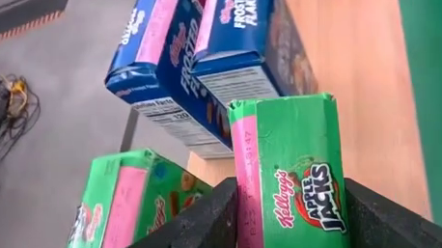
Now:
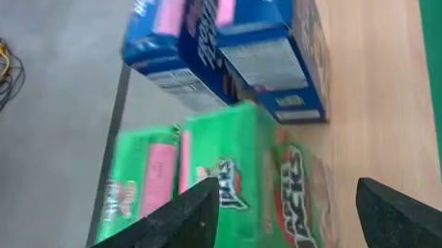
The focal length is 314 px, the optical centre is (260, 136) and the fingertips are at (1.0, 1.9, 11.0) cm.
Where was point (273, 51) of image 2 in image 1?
[249, 79]
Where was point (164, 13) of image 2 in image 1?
[146, 43]
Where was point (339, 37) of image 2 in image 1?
[328, 72]
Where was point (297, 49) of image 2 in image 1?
[272, 76]
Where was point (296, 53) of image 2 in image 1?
[271, 80]
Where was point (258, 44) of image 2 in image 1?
[233, 72]
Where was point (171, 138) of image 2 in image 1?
[143, 162]
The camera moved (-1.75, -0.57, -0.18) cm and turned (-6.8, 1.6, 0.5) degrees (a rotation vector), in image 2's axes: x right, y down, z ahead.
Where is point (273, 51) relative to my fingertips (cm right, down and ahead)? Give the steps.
Same point in image 1: (249, 79)
Lens distortion: small
With the camera's turn undone = (249, 79) rotated by (6.8, -1.6, -0.5) degrees = (239, 39)
Disparity in x = 239 - 273 = -34 px
Pixels from centre = 239 - 260 = -21 px
Depth = (focal length · move right - pixels from centre · move ahead) / disparity = (314 · (-1.75) - (-21) · (-0.18)) / (-34) = (-549.5 - 3.78) / (-34) = -553.28 / (-34) = 16.3 cm
Right of the camera = (x - centre x) · depth / focal length = (273 - 260) · 16.3 / 314 = 0.7 cm
Down from the camera = (y - centre y) · depth / focal length = (51 - 136) · 16.3 / 314 = -4.4 cm
From the fingertips = (right, down, depth) - fingertips = (0.7, -4.4, 16.3) - (1.0, 1.9, 11.0) = (-0.3, -6.3, 5.3) cm
Between the fingers? no
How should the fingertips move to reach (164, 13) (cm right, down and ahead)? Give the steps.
Same point in image 1: (146, 43)
Lens distortion: small
With the camera's turn undone = (146, 43) rotated by (6.8, -1.6, -0.5) degrees = (130, 1)
Disparity in x = 130 - 164 = -34 px
Pixels from centre = 130 - 260 = -130 px
Depth = (focal length · move right - pixels from centre · move ahead) / disparity = (314 · (-1.75) - (-130) · (-0.18)) / (-34) = (-549.5 - 23.4) / (-34) = -572.9 / (-34) = 16.8 cm
Right of the camera = (x - centre x) · depth / focal length = (164 - 260) · 16.8 / 314 = -5.1 cm
Down from the camera = (y - centre y) · depth / focal length = (13 - 136) · 16.8 / 314 = -6.6 cm
From the fingertips = (right, down, depth) - fingertips = (-5.1, -6.6, 16.8) - (1.0, 1.9, 11.0) = (-6.1, -8.5, 5.8) cm
Between the fingers? no
